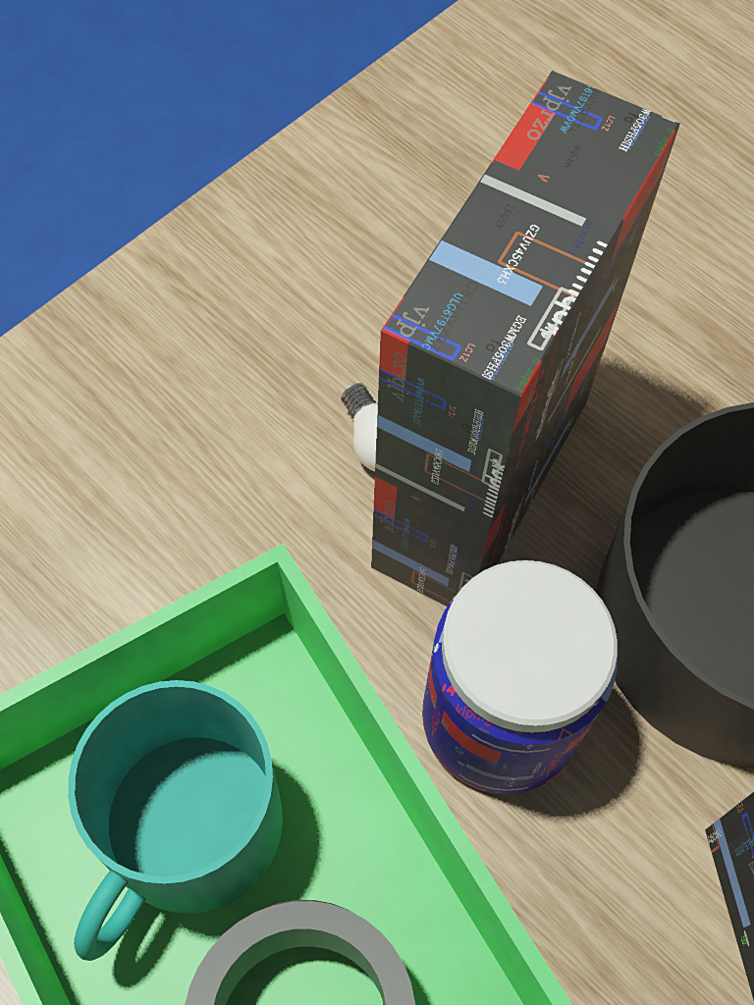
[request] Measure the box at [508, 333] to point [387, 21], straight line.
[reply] 1392 millimeters.
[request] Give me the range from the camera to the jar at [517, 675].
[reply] 546 millimeters.
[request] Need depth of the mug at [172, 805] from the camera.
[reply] 635 millimeters.
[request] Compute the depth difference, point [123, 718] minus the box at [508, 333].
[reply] 97 millimeters.
